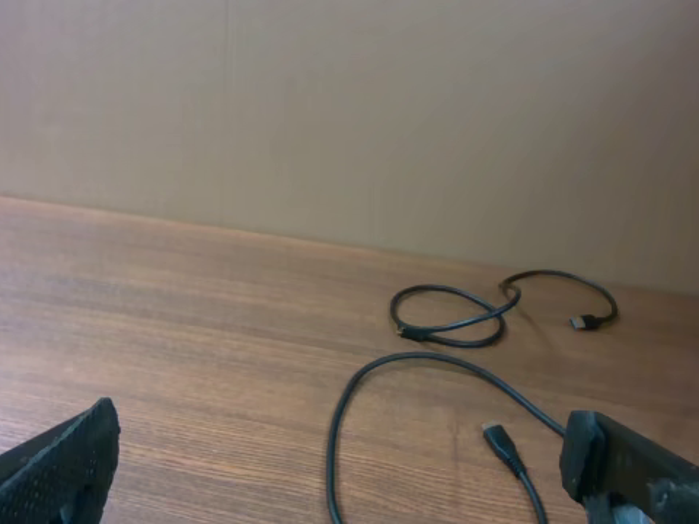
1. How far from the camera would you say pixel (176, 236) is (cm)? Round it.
roughly 60 cm
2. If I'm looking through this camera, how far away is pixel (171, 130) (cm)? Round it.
roughly 60 cm
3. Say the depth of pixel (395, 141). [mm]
roughly 579 mm
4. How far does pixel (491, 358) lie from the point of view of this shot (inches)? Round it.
roughly 17 in
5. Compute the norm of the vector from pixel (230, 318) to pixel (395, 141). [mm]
roughly 292 mm
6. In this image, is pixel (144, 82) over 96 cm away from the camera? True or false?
false
